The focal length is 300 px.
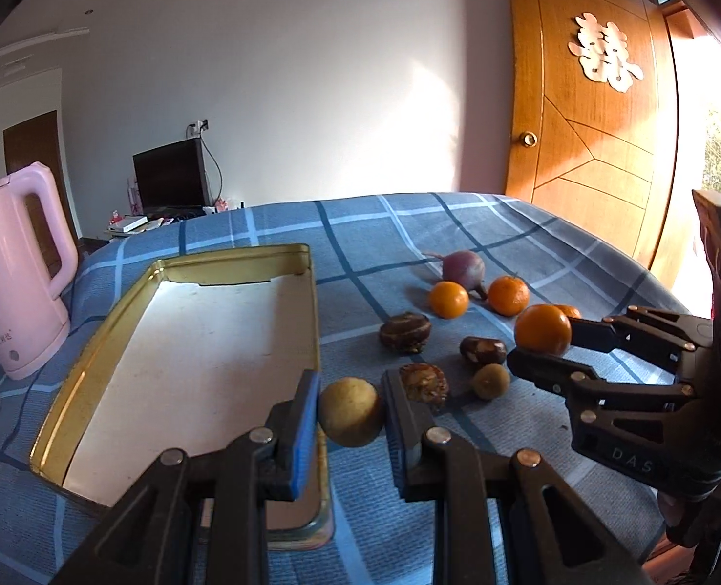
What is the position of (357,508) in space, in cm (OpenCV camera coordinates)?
(-0.1, 12.2, 13.6)

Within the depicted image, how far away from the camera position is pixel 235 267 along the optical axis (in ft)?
1.060

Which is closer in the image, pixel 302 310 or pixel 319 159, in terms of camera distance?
pixel 302 310

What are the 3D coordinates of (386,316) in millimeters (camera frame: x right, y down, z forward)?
(26, 24, 296)

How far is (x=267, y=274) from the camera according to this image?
1.096 feet

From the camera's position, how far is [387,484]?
150 mm

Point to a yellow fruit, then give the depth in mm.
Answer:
[352,411], 99 mm

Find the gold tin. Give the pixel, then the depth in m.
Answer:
(191,361), 0.224 m

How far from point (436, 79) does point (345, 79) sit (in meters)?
0.414

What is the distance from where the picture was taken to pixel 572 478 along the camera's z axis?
13.4 centimetres

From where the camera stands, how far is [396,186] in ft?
4.359

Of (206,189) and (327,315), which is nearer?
(327,315)

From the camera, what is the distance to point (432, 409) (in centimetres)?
18.7

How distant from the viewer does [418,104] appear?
1.092m

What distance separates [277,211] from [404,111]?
1.034 m

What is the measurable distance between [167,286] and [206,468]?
31.9cm

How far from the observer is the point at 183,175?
148.6 centimetres

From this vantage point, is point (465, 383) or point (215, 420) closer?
point (215, 420)

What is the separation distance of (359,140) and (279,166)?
46.6 centimetres
